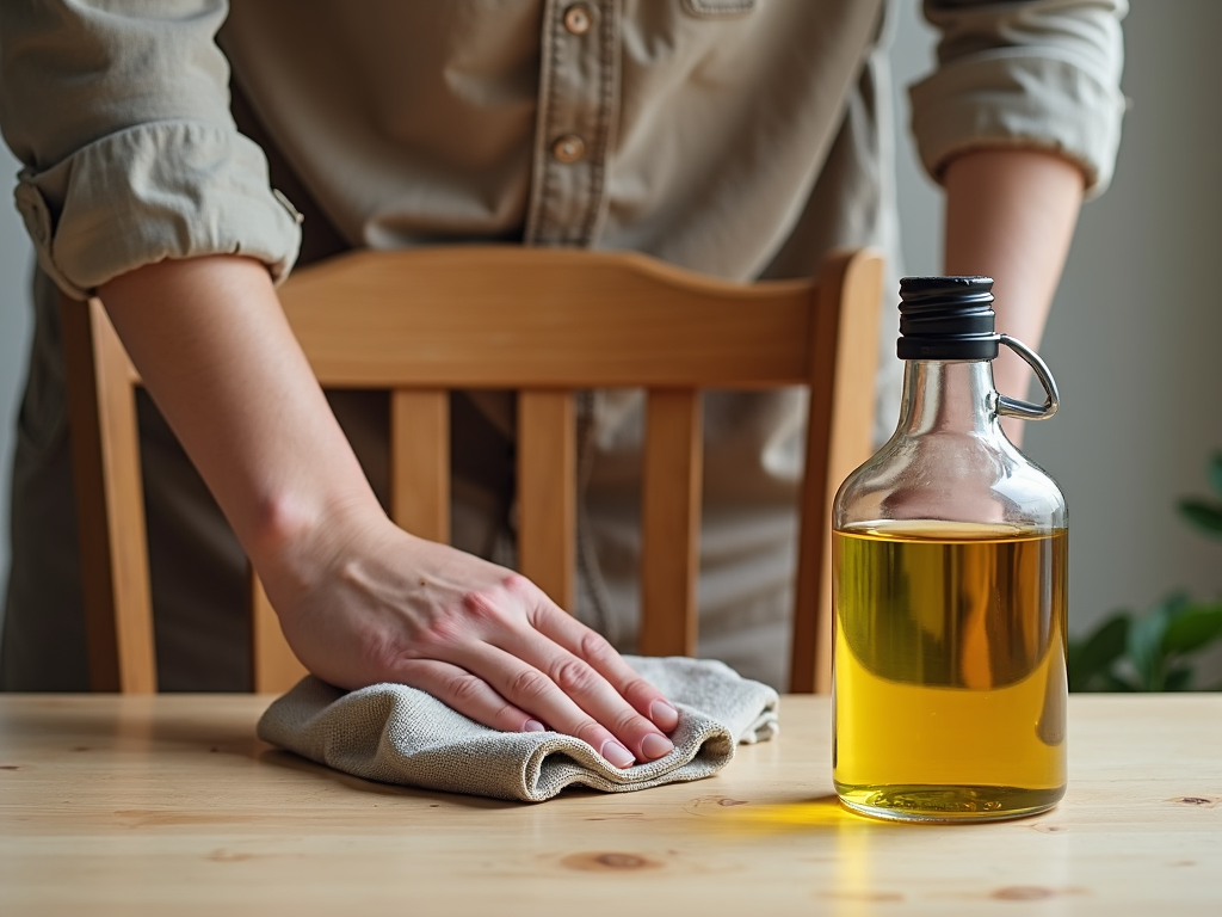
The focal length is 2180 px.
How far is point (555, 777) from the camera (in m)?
0.864
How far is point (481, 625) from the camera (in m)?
0.949
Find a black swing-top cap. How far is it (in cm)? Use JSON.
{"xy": [946, 319], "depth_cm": 78.4}
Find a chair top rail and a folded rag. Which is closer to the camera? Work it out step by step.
Chair top rail: pixel (544, 322), depth ≈ 127.1 cm
Folded rag: pixel (514, 759), depth ≈ 84.9 cm
Depths: 84.9 < 127.1
Closer: folded rag
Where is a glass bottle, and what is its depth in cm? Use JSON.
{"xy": [950, 586], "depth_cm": 79.6}
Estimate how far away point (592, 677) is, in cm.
92.0
